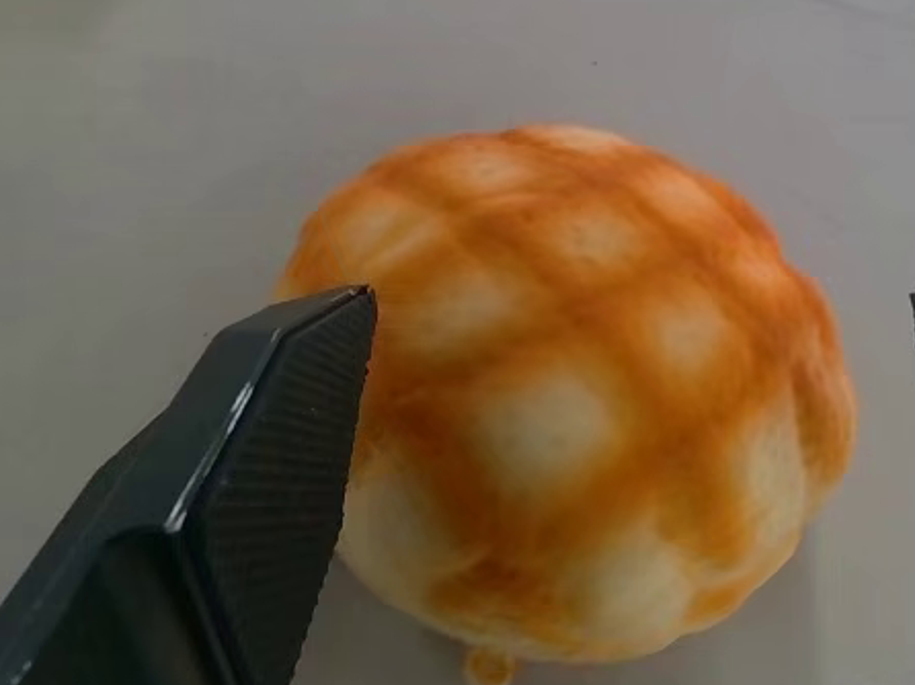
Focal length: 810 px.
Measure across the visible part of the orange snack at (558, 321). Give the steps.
Real size ≈ 8.1 cm
Edges: (512, 129), (640, 657)
Apparent size = √((640 - 512)² + (657 - 129)²) = 543 px
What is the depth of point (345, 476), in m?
0.092
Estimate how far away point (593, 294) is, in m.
0.107
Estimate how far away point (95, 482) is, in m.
0.064
